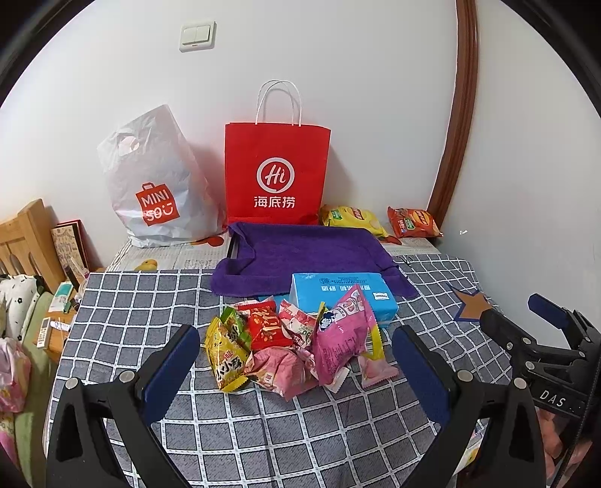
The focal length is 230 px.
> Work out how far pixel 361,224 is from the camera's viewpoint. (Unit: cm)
60.7 centimetres
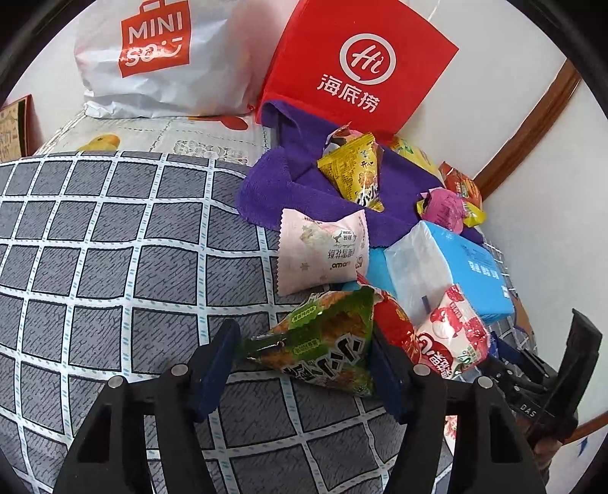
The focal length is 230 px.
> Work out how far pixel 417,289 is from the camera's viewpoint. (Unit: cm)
16.9 centimetres
